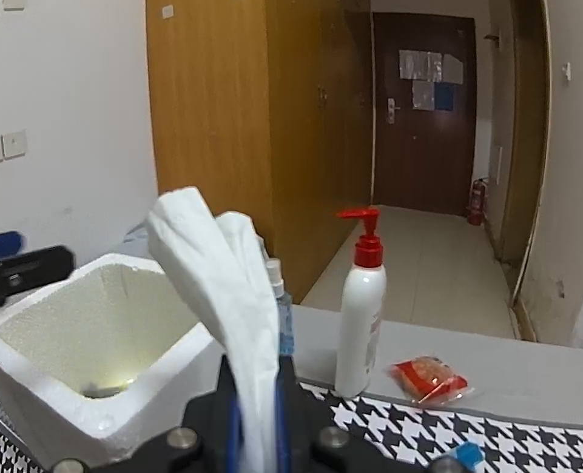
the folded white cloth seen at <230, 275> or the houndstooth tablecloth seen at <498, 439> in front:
The folded white cloth.
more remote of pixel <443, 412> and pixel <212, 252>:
Pixel <443, 412>.
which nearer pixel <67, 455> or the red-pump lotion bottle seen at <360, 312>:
Pixel <67, 455>.
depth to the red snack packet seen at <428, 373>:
37.3 cm.
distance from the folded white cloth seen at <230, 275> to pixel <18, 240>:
21.2 cm.
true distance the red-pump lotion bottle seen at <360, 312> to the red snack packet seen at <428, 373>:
12.4 cm.
